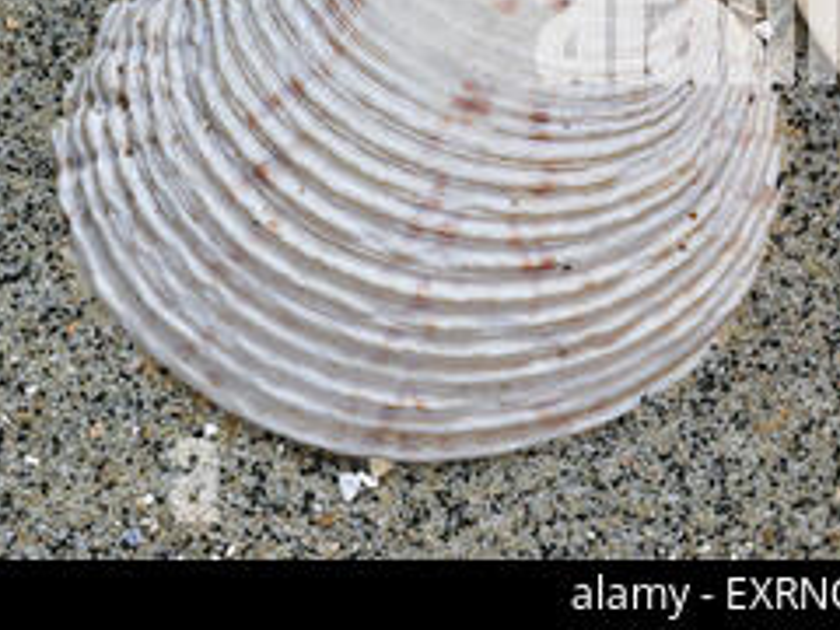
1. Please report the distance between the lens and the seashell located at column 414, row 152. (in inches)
Roughly 5.6 inches.
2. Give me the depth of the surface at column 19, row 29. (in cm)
Looks like 14.9 centimeters.
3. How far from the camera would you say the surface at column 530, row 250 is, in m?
0.145 meters, roughly.
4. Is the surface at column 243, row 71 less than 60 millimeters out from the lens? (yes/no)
no
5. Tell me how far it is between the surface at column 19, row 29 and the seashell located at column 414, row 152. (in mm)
27 millimeters or so.
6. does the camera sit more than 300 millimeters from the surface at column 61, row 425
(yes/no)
no
